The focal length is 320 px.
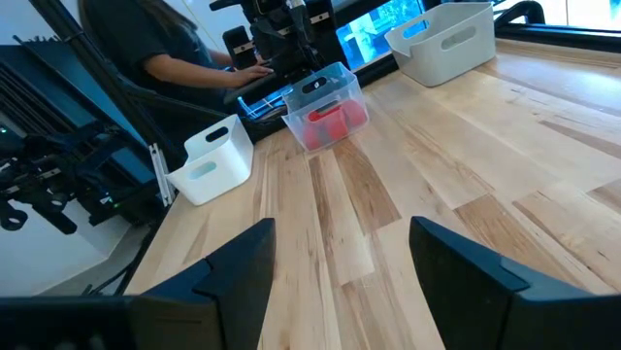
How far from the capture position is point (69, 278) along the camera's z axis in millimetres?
2840

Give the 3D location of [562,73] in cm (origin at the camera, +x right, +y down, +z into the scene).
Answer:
(31.5, -13.2, 40.0)

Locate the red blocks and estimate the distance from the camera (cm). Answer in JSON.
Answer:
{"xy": [335, 121], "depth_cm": 51.8}

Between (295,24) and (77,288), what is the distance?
10.370 feet

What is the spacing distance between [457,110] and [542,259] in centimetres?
27.0

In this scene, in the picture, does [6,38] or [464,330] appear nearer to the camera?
[464,330]

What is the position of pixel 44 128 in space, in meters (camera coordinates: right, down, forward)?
(-2.064, -0.358, 2.356)

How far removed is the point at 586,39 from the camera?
0.420 m

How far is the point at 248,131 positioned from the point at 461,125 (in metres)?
0.474

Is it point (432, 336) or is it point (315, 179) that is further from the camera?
point (315, 179)

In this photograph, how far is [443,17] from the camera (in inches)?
25.01

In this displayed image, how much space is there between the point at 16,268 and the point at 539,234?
145.96 inches

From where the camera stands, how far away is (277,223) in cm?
42.1

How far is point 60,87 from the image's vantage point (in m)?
2.503

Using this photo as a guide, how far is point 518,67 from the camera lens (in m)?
0.463

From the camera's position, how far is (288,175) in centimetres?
52.0

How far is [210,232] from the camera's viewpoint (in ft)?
1.587

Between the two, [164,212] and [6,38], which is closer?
[164,212]
